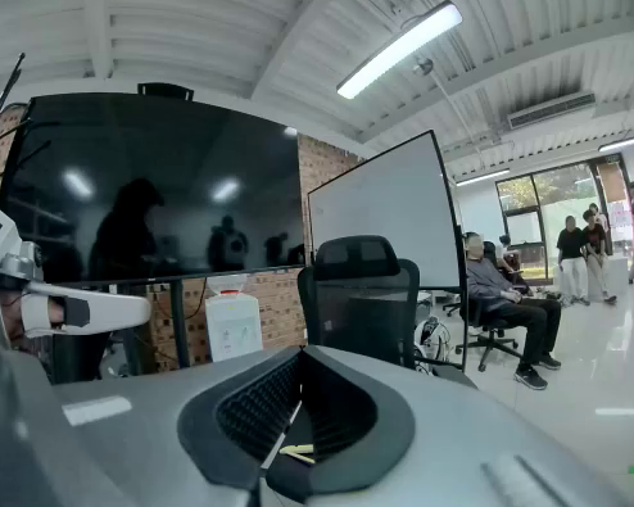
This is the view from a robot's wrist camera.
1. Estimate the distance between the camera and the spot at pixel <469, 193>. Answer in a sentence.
Looking through the camera, the spot at pixel <469, 193> is about 339.5cm away.
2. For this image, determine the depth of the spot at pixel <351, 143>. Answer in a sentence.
The spot at pixel <351, 143> lies at roughly 233.8cm from the camera.
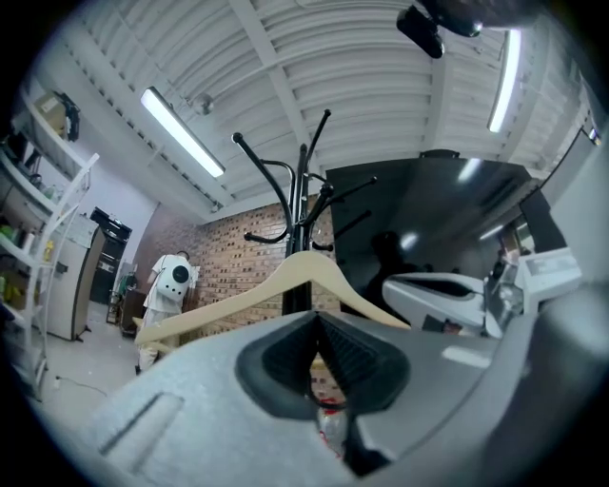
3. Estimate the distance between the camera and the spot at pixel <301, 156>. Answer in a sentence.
Looking through the camera, the spot at pixel <301, 156> is about 40.1cm away.
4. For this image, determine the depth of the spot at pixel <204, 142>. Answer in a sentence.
The spot at pixel <204, 142> lies at roughly 126.2cm from the camera.
